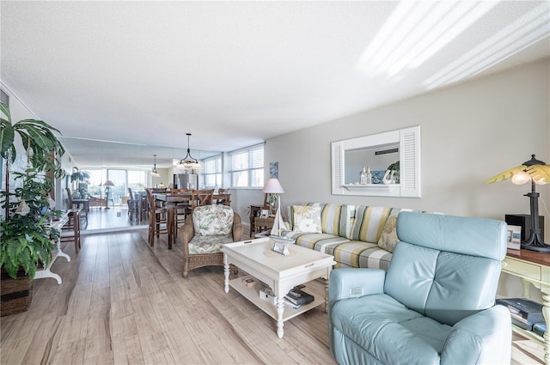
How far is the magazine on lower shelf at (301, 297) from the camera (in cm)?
206.0
